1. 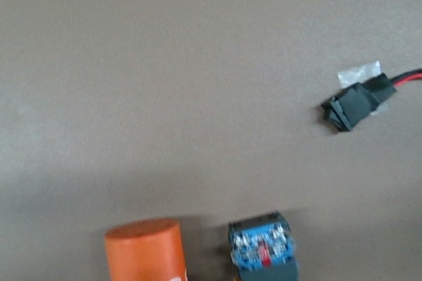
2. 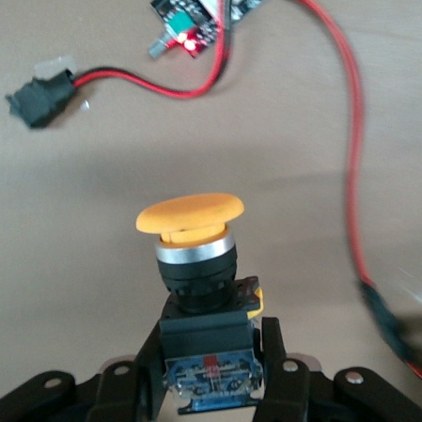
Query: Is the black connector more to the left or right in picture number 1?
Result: Right.
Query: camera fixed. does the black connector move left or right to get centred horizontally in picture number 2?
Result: Right.
